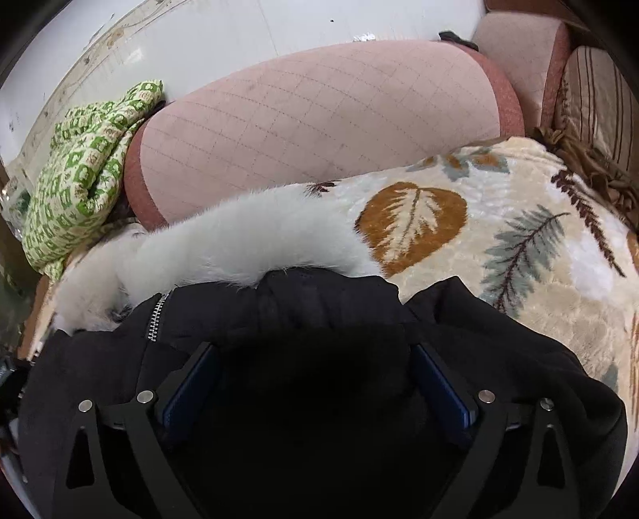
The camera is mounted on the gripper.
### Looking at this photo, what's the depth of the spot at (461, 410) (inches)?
2.4 inches

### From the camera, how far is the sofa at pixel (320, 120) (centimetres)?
29.6 centimetres

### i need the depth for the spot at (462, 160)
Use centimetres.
28.7 centimetres

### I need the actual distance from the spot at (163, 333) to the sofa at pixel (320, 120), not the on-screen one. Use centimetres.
32.0 centimetres

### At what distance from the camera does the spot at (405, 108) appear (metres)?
0.279 metres

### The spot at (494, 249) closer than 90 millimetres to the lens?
nope

